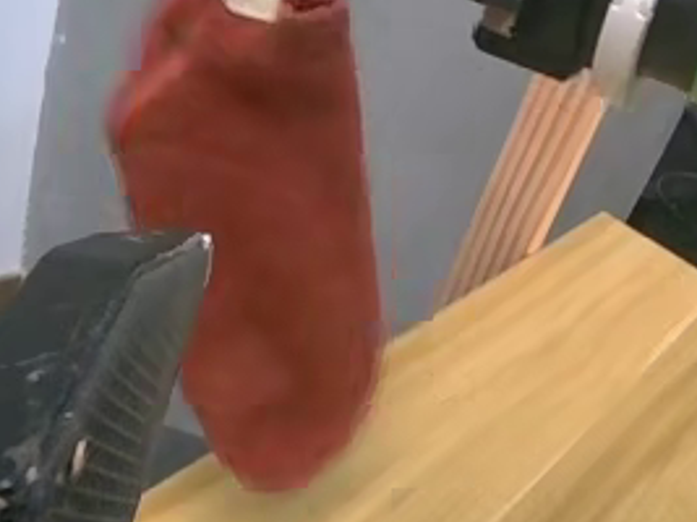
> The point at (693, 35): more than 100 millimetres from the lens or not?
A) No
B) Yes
B) Yes
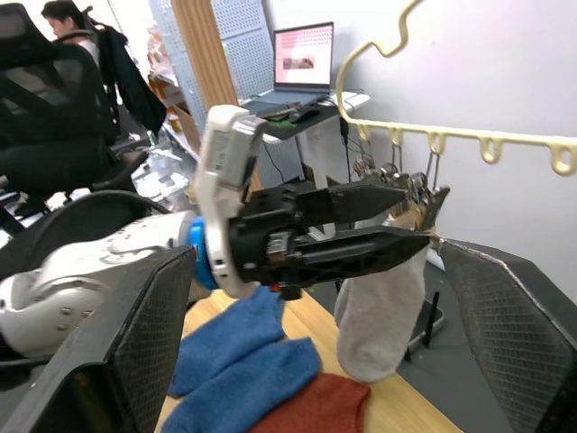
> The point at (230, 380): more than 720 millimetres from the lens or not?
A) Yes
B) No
B) No
